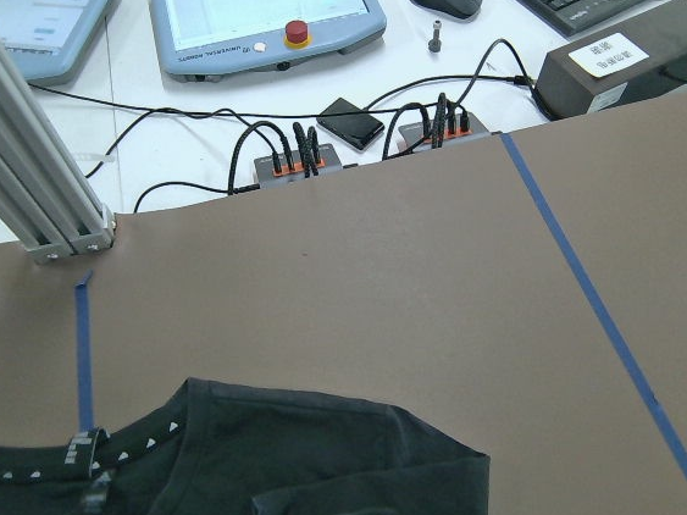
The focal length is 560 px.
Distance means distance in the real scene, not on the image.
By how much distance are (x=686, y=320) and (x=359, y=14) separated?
1.783 ft

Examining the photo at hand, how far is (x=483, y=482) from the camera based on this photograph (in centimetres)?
38.0

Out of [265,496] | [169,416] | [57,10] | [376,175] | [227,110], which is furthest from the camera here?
[57,10]

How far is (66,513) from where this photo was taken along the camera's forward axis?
14.89 inches

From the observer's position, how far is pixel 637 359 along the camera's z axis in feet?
1.41

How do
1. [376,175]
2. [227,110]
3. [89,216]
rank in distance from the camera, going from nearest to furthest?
[89,216], [376,175], [227,110]

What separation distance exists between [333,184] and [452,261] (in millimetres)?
129

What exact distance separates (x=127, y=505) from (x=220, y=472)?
6.4 cm

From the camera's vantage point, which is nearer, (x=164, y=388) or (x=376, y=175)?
(x=164, y=388)

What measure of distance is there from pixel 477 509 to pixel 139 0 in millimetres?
811

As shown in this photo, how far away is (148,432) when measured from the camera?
40.4cm

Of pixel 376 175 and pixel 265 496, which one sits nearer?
pixel 265 496

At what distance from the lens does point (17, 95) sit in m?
0.34

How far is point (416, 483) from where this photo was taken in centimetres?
37.8

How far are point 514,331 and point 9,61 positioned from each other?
1.290 ft

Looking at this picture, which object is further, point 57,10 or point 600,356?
point 57,10

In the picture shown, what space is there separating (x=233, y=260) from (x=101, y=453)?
17.5cm

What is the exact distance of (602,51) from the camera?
0.65 meters

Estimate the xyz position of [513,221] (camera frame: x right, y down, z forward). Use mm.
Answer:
(149, -32, 496)

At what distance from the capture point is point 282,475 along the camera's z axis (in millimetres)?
388

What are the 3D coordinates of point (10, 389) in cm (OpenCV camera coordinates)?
(-25.0, 9.9, 42.2)

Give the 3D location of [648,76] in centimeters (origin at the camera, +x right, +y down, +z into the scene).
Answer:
(35.2, -20.9, 64.9)

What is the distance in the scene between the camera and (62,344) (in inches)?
17.30
